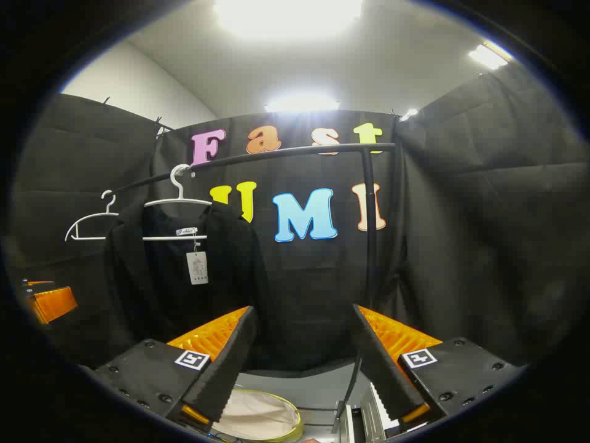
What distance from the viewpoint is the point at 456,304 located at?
569 mm

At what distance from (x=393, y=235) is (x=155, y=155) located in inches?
67.37

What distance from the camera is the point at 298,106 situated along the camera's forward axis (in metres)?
2.338

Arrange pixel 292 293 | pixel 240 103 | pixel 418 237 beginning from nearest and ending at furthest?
1. pixel 418 237
2. pixel 292 293
3. pixel 240 103

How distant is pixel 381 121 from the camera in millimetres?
1121

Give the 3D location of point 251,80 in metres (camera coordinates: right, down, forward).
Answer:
(-0.564, -1.974, 1.788)

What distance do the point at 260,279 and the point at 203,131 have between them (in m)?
1.298

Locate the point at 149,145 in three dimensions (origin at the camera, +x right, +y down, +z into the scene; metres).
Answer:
(-1.115, -0.661, 1.090)

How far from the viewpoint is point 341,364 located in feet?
3.341

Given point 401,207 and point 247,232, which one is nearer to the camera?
point 247,232

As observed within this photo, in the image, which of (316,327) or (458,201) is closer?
(458,201)

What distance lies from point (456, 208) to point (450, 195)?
0.074 m

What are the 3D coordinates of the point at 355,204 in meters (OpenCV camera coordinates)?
(0.335, -0.107, 1.055)

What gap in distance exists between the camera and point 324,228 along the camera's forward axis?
1.060 meters

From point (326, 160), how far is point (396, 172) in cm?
42.2

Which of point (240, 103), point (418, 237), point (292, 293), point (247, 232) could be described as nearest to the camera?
point (247, 232)

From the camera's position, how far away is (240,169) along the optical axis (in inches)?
45.94

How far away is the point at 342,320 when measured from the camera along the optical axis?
3.225 feet

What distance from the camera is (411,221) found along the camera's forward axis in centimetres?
89.0

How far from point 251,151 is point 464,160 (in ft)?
3.867

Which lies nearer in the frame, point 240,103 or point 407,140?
point 407,140

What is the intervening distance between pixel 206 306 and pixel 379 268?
90.1 cm

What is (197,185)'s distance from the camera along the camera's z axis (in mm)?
1169
